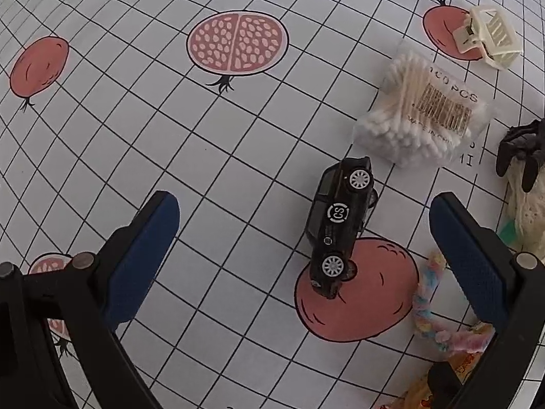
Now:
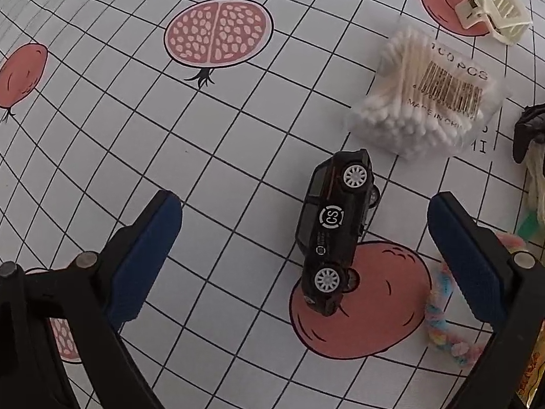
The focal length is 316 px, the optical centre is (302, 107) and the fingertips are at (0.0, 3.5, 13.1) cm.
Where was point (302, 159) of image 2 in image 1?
[311, 163]
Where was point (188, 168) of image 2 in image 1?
[208, 165]
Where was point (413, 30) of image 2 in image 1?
[414, 54]
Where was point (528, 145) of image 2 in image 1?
[510, 161]
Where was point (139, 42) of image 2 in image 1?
[162, 45]
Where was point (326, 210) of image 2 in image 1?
[334, 207]
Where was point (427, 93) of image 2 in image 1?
[423, 111]
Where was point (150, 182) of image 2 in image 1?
[171, 177]
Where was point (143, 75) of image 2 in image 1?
[166, 77]
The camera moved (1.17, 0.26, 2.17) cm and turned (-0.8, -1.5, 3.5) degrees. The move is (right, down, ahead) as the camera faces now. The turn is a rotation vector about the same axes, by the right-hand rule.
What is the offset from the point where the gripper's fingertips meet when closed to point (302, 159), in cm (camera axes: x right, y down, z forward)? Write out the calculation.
Same point in image 1: (311, 163)
Lens distortion: small
Without the rotation = (311, 163) rotated by (0.8, 1.5, -3.5) degrees = (323, 158)
Parallax in x = 323 - 302 = 21 px
Pixels from centre = 323 - 302 = 21 px
Depth = (focal length × move right - pixels from centre × move ahead) / parallax = (316 × 1.17 - 21 × 2.17) / 21 = (369.72 - 45.57) / 21 = 324.15 / 21 = 15.4 cm
Right of the camera = (x - centre x) × depth / focal length = (302 - 302) × 15.4 / 316 = 0.0 cm
Down from the camera = (y - centre y) × depth / focal length = (159 - 107) × 15.4 / 316 = 2.5 cm
Offset = (right, down, depth) - fingertips = (0.0, 2.5, 15.4) - (0.0, 3.5, 13.1) = (0.0, -1.0, 2.3) cm
Would closing now pinch that exact spot? no
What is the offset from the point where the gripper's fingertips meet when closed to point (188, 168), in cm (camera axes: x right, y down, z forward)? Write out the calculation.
Same point in image 1: (208, 165)
Lens distortion: small
Without the rotation = (208, 165) rotated by (0.8, 1.5, -3.5) degrees = (221, 165)
Parallax in x = 221 - 188 = 33 px
Pixels from centre = 221 - 302 = -81 px
Depth = (focal length × move right - pixels from centre × move ahead) / parallax = (316 × 1.17 - (-81) × 2.17) / 33 = (369.72 - (-175.77)) / 33 = 545.49 / 33 = 16.5 cm
Right of the camera ≈ -6.3 cm
Down from the camera ≈ 3.4 cm
Offset = (right, down, depth) - fingertips = (-6.3, 3.4, 16.5) - (0.0, 3.5, 13.1) = (-6.3, -0.1, 3.4) cm
Would closing now pinch that exact spot? no
